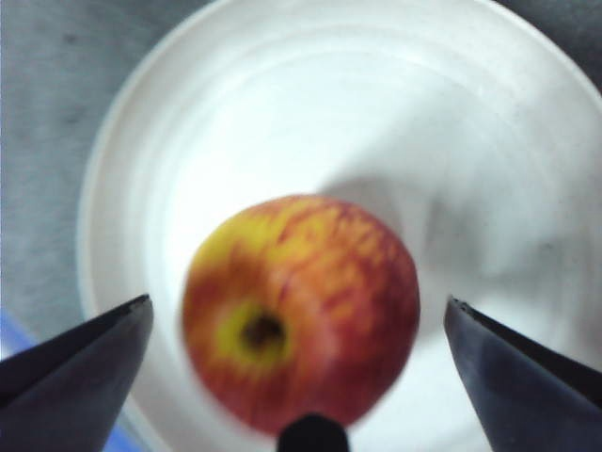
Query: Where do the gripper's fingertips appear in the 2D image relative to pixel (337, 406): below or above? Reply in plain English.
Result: In the 2D image, the gripper's fingertips are above pixel (337, 406).
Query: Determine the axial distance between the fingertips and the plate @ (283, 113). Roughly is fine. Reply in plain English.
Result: Moving straight along its axis, the tool tip reaches the level of the plate @ (283, 113) after 2 in.
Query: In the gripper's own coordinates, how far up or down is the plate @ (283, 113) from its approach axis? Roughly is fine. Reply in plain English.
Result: The up/down offset of the plate @ (283, 113) from the tool axis, in the tool frame, is 2 in up.
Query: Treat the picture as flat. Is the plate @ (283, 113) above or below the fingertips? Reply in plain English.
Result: The plate @ (283, 113) appears above the fingertips in the picture.
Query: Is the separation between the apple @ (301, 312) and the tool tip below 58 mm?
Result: Yes.
